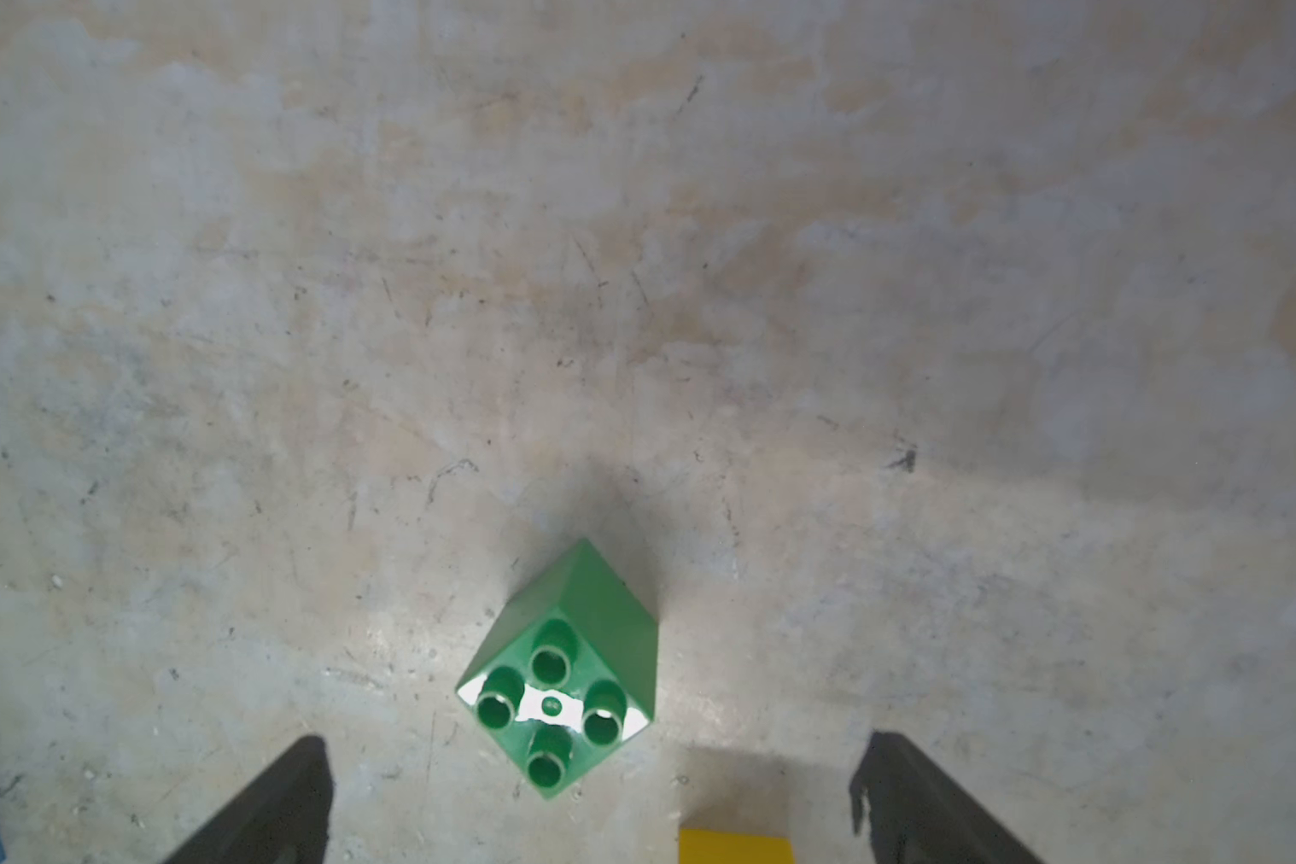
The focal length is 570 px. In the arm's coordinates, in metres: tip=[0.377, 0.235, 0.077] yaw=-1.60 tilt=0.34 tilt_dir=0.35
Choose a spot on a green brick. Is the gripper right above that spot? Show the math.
Green brick: pixel (567, 651)
Where the gripper would land: (627, 652)
Error right in the image ≈ -0.011 m
Error up in the image ≈ 0.004 m
Image right, in the arm's axes = (cos(yaw), sin(yaw)) = (cos(-1.60), sin(-1.60)) = (-0.029, -1.000)
Image up, in the arm's axes = (-sin(yaw), cos(yaw)) = (1.000, -0.029)
Move = error right × image right + error up × image up = -0.011 × (-0.029, -1.000) + 0.004 × (1.000, -0.029) = (0.004, 0.011) m
Target = tip + move = (0.377, 0.235) + (0.004, 0.011) = (0.381, 0.246) m
Length of the move = √(0.004² + 0.011²) = 0.012 m
Lined up (within 0.02 m)? 0.012 < 0.02, so yes
